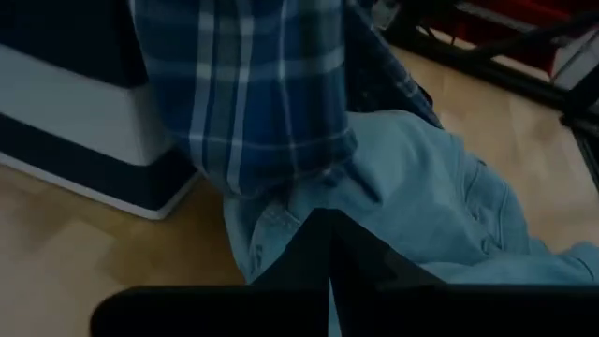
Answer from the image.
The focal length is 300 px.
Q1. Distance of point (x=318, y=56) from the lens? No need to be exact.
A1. 12 cm

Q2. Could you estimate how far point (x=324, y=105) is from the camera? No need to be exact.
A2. 13 cm

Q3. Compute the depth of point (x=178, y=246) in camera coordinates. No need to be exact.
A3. 26 cm

